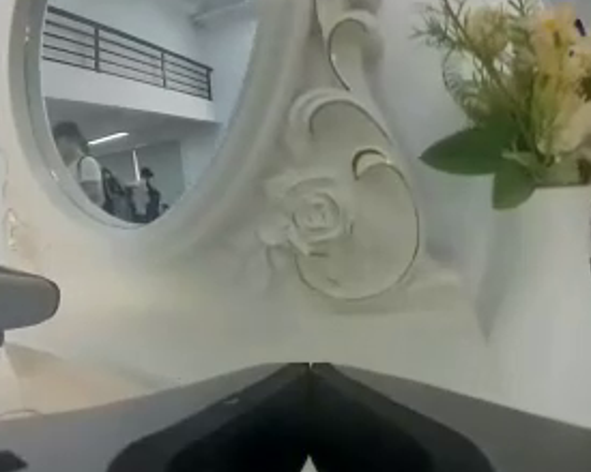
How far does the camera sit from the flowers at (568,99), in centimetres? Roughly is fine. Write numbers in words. thirteen centimetres
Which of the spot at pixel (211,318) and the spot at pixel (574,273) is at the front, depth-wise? the spot at pixel (574,273)
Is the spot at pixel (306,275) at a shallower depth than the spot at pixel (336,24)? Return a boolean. false
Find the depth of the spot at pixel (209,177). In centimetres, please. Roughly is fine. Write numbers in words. thirty centimetres
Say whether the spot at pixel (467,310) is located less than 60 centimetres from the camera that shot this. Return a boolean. true
